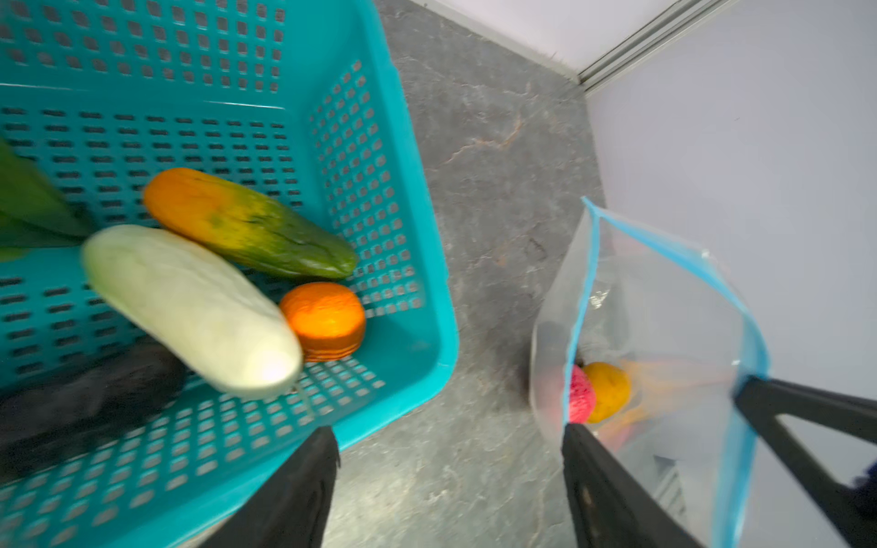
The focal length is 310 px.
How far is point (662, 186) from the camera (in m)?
0.556
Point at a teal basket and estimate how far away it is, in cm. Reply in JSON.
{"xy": [254, 92], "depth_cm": 23.7}
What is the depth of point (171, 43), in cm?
18.8
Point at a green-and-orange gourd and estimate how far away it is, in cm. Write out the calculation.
Position in the image: (211, 210)
Opposite edges: (235, 261), (264, 195)
Span in pixels = √((264 - 235)² + (261 - 195)²) = 72 px
Actual span ≈ 4.4 cm
Distance = focal length · actual span / span in pixels = 310 · 4.4 / 72 = 18.9 cm
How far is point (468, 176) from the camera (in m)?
0.381
